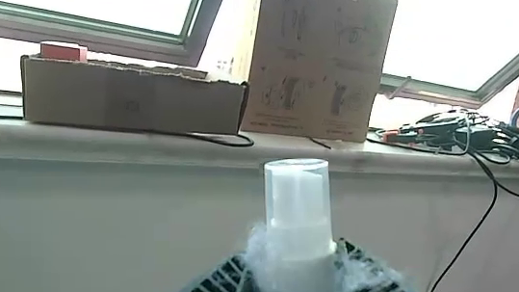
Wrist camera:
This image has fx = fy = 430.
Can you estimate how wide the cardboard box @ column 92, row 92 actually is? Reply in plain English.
Roughly 5.8 cm.
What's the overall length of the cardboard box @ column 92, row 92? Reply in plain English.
It measures roughly 18.9 cm.
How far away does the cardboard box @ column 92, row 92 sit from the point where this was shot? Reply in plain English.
Roughly 37.8 cm from the viewpoint.
